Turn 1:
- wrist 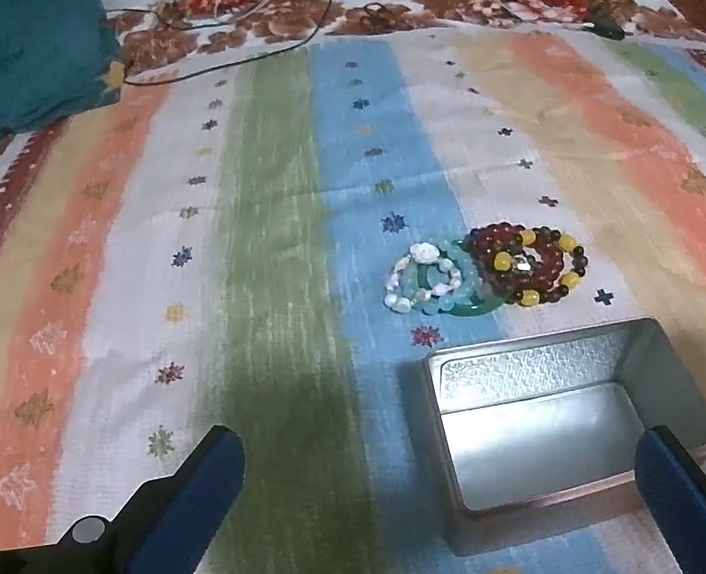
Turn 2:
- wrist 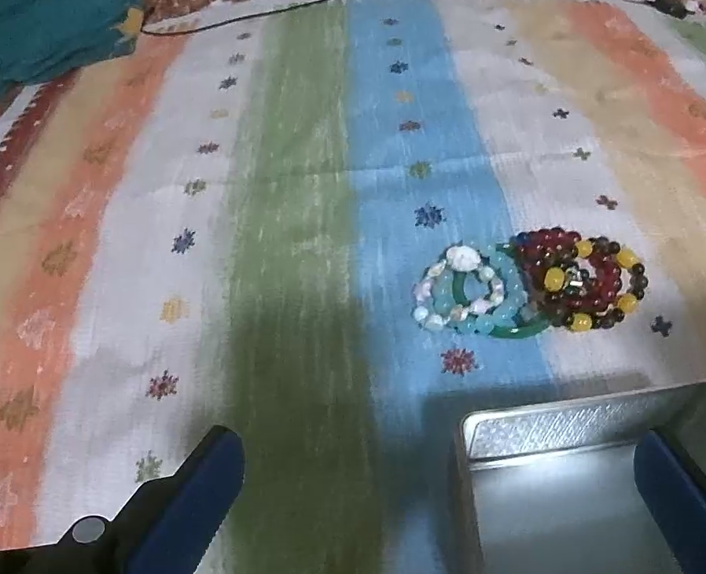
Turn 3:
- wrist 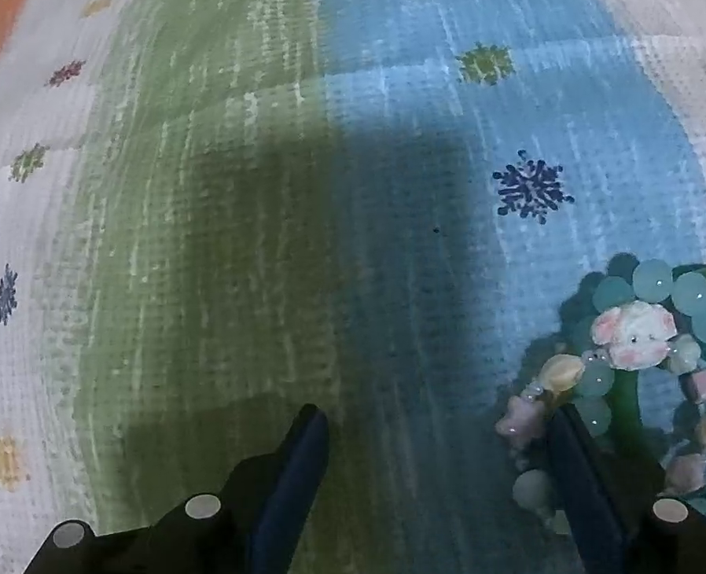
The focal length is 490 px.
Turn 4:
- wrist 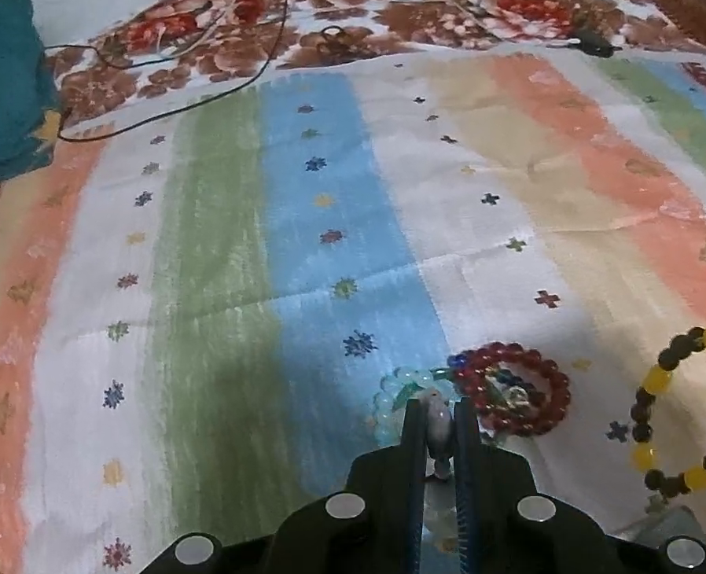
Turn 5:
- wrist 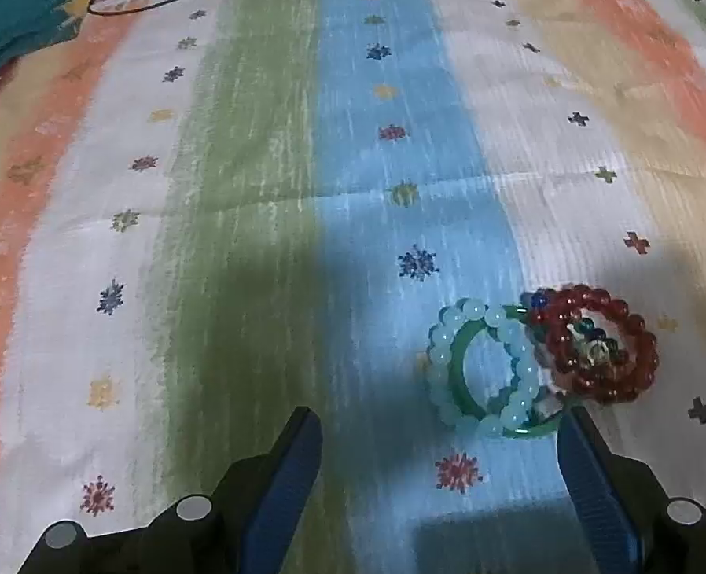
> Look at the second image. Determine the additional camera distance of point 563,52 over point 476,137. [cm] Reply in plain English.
Seen from the camera, point 563,52 lies further off than point 476,137 by about 9.6 cm.
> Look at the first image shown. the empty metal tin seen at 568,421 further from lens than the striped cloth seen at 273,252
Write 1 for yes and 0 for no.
0
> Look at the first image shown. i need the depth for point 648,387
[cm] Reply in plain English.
The camera is separated from point 648,387 by 24.6 cm.
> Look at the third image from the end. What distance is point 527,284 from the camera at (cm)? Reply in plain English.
The camera sees point 527,284 at a depth of 12.2 cm.
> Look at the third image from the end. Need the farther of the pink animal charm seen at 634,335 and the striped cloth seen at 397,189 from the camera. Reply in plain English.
Between the pink animal charm seen at 634,335 and the striped cloth seen at 397,189, the more distant from the lens is the striped cloth.
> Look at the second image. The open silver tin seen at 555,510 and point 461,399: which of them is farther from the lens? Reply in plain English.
Between the open silver tin seen at 555,510 and point 461,399, the one lying at greater depth is point 461,399.
